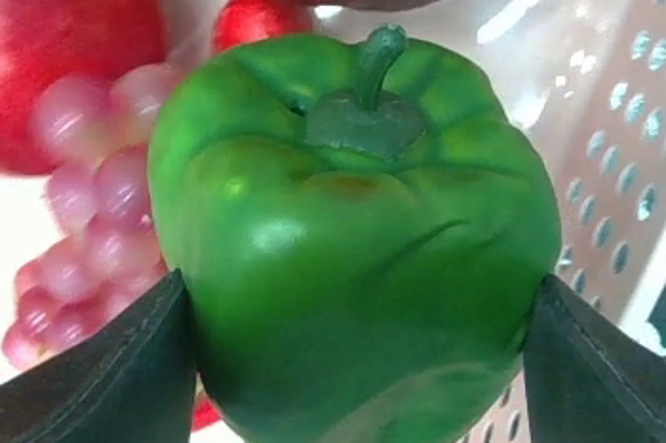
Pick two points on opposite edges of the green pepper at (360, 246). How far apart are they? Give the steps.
Real size: about 5.9 cm
Opposite edges: (191, 298), (551, 188)
Size in pixels = sqrt((551 - 191)^2 + (298 - 188)^2) = 376 px
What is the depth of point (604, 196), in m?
0.206
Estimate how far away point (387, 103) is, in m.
0.136
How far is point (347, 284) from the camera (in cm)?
11.8
